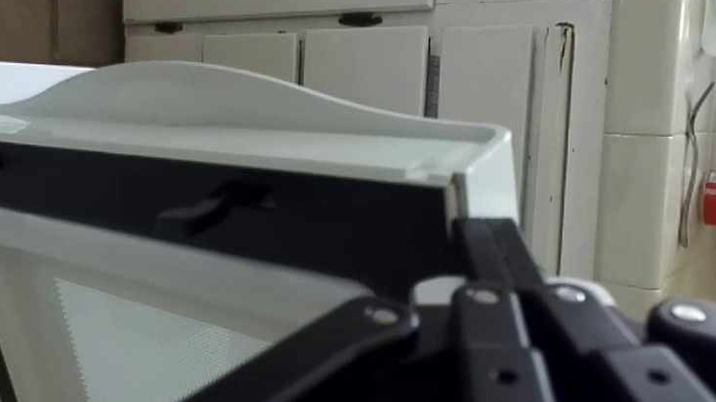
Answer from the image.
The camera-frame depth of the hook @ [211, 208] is 0.21 metres.
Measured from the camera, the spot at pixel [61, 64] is 1.20 metres away.
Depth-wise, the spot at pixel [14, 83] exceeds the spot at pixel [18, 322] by 0.08 metres.
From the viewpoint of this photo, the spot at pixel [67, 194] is 0.26 metres away.
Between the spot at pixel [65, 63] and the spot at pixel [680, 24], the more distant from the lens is the spot at pixel [65, 63].
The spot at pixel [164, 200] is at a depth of 0.23 metres.
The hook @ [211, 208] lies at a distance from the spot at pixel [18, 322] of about 0.15 metres.
